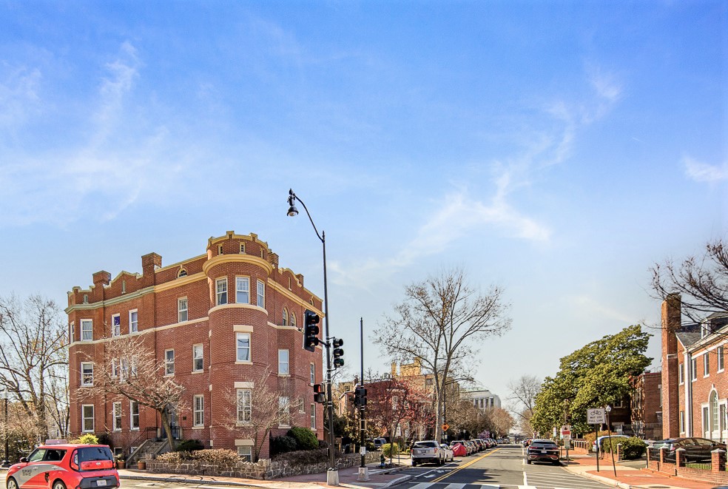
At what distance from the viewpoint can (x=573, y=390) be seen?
6562 cm

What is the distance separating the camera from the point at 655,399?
193 ft

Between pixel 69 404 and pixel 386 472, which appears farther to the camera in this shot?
pixel 69 404

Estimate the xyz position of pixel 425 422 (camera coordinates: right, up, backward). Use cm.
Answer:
(682, -1968, -6931)

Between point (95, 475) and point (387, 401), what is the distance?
138ft

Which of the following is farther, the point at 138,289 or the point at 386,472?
the point at 138,289

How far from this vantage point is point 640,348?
61812 mm

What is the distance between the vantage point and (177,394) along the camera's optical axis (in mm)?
33281

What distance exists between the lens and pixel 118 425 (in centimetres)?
4059

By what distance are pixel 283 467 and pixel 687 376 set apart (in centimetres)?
3071

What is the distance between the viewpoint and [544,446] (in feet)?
134

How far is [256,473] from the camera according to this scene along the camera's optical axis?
89.5 feet

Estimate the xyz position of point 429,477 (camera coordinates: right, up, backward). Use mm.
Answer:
(2945, -10484, -28250)

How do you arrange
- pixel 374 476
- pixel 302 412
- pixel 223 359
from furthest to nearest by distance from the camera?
1. pixel 302 412
2. pixel 223 359
3. pixel 374 476

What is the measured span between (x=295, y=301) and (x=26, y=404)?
2374 centimetres

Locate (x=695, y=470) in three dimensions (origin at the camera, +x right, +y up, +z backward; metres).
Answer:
(13.73, -9.39, -26.05)

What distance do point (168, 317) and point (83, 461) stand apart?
21.2 metres

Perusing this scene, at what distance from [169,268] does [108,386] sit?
860cm

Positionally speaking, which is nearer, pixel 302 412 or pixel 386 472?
pixel 386 472

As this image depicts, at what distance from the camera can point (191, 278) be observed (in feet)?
126

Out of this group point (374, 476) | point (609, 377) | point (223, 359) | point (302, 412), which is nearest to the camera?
point (374, 476)

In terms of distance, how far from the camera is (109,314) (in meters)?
42.8

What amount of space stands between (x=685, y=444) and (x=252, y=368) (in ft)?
77.6
